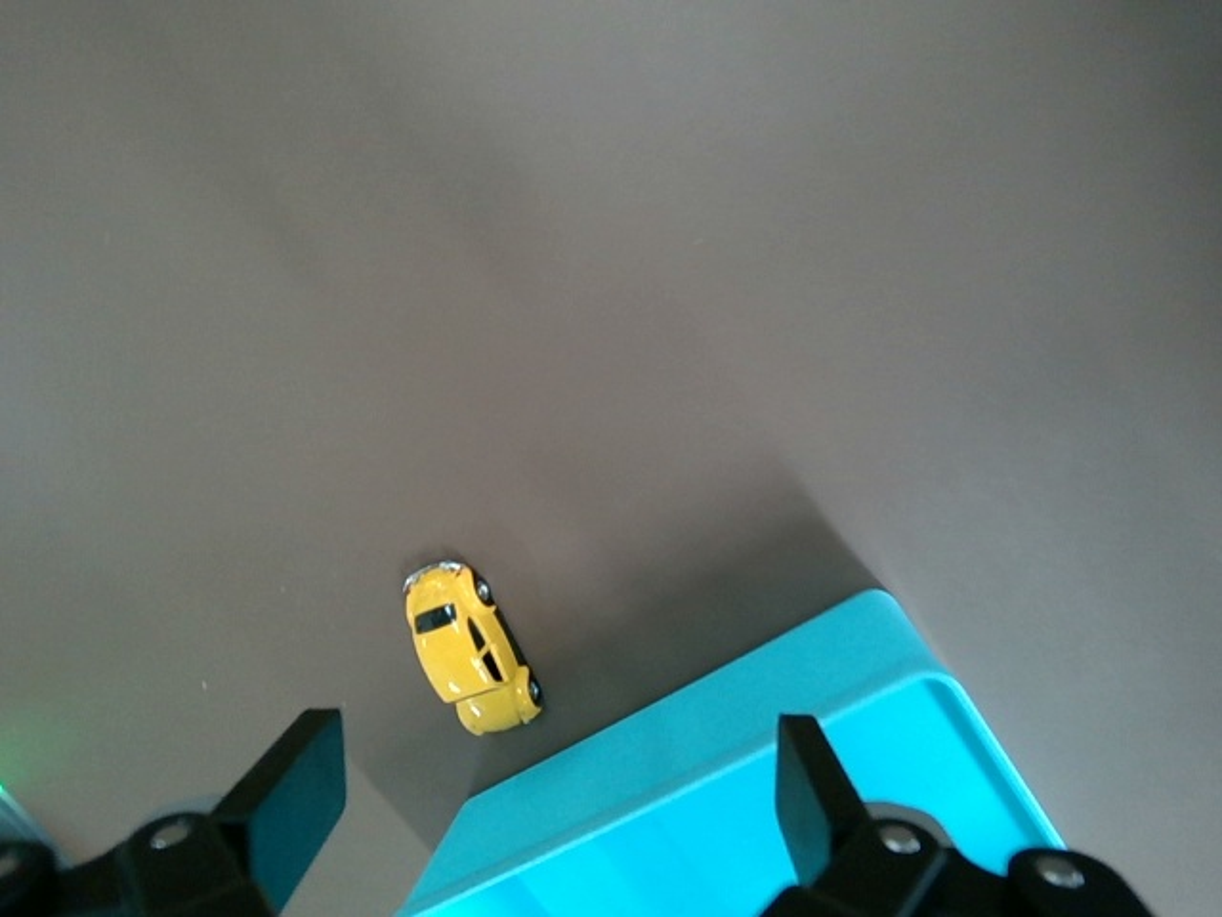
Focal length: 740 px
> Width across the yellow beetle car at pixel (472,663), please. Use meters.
Approximately 0.051 meters
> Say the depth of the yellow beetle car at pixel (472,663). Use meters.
Approximately 0.403 meters
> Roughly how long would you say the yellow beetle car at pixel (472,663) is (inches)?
Approximately 4.1 inches
